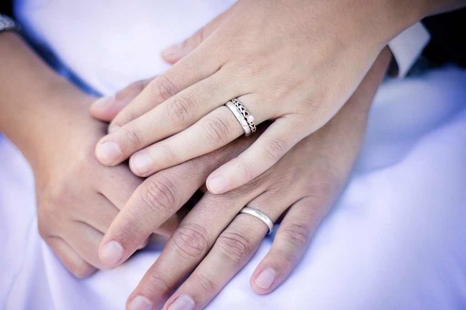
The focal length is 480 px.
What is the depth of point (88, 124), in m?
0.24
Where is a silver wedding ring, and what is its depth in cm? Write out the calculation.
Position in the image: (241, 116)
Opposite edges: (231, 99), (253, 132)
Span in the image = sqrt((253 - 231)**2 + (132 - 99)**2) = 40 px
True span ~ 1.8 cm
Distance from the camera = focal length * true span / span in the image = 480 * 1.8 / 40 = 21.6 cm
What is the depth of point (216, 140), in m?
0.22
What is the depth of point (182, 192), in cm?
21.8
